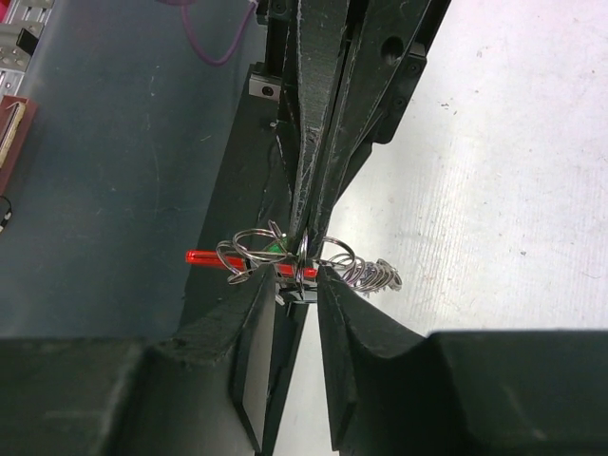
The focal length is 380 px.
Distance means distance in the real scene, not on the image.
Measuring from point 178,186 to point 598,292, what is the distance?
1.674 ft

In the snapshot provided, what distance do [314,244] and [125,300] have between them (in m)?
0.42

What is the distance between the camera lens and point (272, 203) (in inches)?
18.73

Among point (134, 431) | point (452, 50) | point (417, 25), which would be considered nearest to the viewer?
point (134, 431)

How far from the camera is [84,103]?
1.843ft

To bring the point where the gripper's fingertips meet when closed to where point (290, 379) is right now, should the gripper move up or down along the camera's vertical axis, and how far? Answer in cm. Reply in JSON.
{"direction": "down", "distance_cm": 15.8}

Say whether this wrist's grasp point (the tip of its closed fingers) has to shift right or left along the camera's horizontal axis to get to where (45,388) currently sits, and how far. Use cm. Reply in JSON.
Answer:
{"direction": "left", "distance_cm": 1.9}

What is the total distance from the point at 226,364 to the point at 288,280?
0.10m

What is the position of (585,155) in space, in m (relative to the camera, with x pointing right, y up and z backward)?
(0.326, 0.082, -0.425)

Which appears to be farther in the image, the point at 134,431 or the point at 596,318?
the point at 596,318

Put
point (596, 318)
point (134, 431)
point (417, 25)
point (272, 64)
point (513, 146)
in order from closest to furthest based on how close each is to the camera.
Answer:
point (134, 431) → point (417, 25) → point (272, 64) → point (596, 318) → point (513, 146)

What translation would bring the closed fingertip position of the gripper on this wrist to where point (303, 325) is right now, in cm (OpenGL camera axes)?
(0.5, -9.7, -29.2)

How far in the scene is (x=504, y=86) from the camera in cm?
45.8

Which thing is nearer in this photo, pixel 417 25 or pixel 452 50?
pixel 417 25

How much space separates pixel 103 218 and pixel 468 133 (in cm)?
49.3

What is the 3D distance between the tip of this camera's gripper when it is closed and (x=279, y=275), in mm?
6

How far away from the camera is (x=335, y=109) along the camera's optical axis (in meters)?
0.14

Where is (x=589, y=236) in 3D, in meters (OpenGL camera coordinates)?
(0.316, -0.010, -0.406)

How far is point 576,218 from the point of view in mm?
412

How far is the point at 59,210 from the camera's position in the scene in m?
0.53

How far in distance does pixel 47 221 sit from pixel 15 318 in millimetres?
138

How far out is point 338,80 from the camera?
0.14 metres

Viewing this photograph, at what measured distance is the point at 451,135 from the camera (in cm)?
45.7

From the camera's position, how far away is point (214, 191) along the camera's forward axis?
494mm

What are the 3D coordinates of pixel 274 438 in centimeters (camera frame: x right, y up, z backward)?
(-3.2, -24.0, -42.1)

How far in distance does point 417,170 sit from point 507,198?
0.11 metres

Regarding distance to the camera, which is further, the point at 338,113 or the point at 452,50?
the point at 452,50
